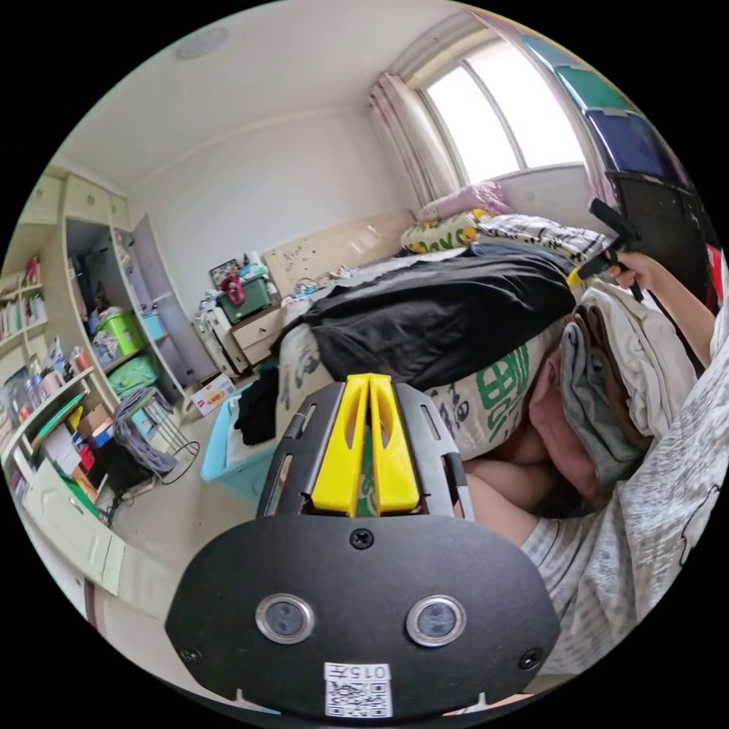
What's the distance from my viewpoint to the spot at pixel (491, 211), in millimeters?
That's 1959 millimeters.
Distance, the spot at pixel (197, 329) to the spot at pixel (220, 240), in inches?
65.6 inches or so.
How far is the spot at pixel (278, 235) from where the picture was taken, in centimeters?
Estimated at 307.2 centimeters.
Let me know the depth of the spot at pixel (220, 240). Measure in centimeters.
Roughly 274.5 centimeters from the viewpoint.
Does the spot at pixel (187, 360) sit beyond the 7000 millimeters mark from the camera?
no
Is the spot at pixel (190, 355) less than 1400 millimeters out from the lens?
no
